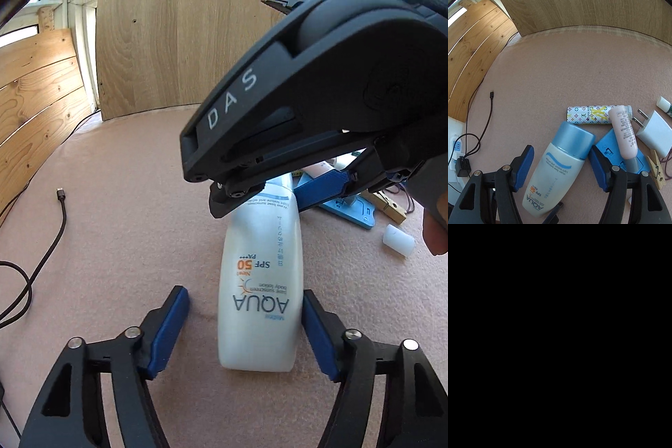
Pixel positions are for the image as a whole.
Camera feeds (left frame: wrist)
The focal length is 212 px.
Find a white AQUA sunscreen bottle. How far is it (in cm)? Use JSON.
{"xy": [259, 286], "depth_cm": 10.2}
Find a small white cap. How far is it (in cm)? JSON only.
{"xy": [399, 239], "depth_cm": 14.1}
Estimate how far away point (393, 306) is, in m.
0.12
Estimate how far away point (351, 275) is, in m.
0.13
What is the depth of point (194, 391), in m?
0.09
